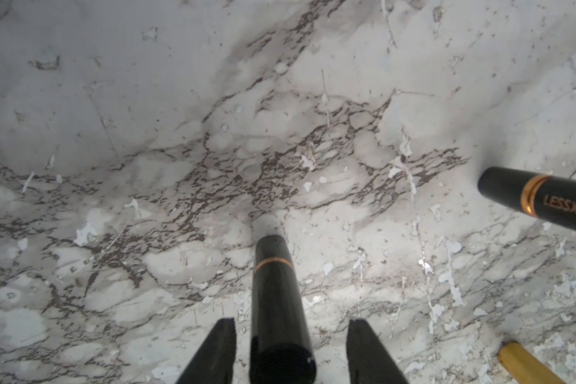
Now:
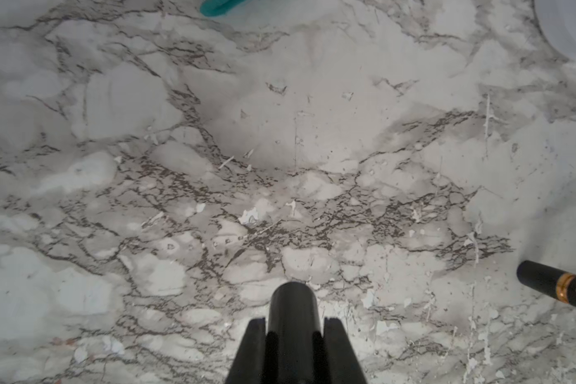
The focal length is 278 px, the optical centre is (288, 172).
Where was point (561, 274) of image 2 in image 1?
[529, 179]
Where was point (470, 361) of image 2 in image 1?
[433, 308]
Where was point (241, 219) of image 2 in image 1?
[78, 241]
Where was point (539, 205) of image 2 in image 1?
[497, 85]
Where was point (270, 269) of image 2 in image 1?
[138, 283]
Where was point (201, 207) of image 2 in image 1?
[23, 243]
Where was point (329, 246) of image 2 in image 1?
[202, 237]
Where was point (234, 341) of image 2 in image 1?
[130, 365]
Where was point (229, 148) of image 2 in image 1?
[23, 164]
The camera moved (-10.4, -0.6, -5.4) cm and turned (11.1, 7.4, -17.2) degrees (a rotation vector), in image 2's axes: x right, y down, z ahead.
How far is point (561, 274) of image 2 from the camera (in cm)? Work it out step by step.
Match in image 1: (529, 179)
Lens distortion: small, but non-square pixels can throw off triangulation
Depth ~ 19.5 cm
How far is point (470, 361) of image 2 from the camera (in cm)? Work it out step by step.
Match in image 1: (433, 308)
Lens distortion: small, but non-square pixels can throw off triangulation
Depth ~ 21.5 cm
